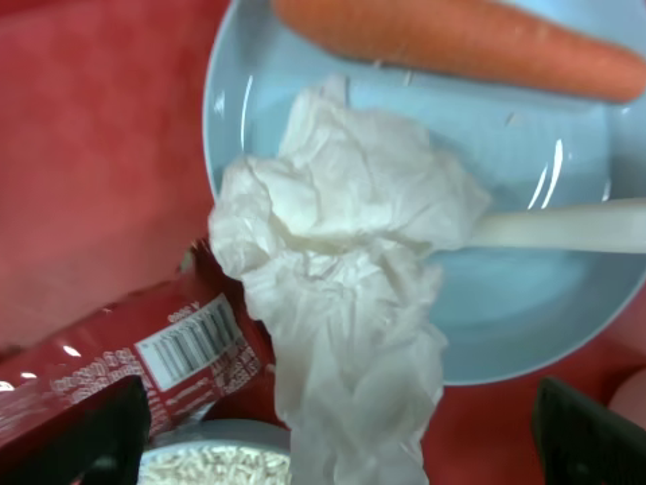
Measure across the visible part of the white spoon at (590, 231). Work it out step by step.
True size: about 1.7 cm
Edge pixels: (590, 205), (590, 251)
Size in pixels = 251 - 205 = 46 px
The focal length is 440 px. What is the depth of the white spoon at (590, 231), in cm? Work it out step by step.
Depth = focal length * true size / size in pixels = 440 * 1.7 / 46 = 16.3 cm
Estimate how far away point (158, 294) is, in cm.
13.0
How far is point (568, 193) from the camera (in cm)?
18.2
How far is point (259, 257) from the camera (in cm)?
11.6
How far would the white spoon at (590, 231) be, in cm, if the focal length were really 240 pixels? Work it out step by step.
Depth = focal length * true size / size in pixels = 240 * 1.7 / 46 = 8.9 cm
